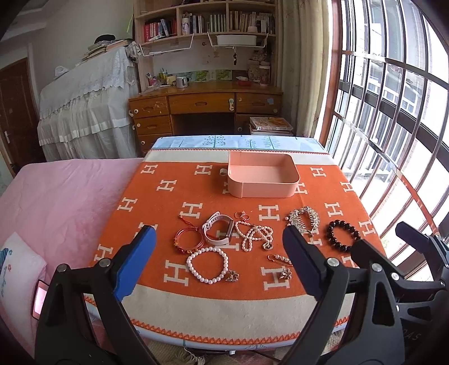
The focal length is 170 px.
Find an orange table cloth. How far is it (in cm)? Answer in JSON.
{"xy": [168, 202], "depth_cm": 39.7}
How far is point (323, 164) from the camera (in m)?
0.492
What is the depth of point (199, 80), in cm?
152.1
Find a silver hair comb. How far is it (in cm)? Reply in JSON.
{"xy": [304, 220], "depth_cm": 33.7}
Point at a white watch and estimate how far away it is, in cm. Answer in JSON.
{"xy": [220, 229], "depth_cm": 33.7}
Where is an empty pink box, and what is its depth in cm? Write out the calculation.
Pixel: (262, 175)
Opposite edges: (227, 174), (300, 177)
Span in pixels = sqrt((300 - 227)**2 + (177 - 174)**2) = 73 px
Actual span ~ 19.5 cm
Depth = focal length * actual span / span in pixels = 170 * 19.5 / 73 = 45.4 cm
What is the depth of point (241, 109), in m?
1.175
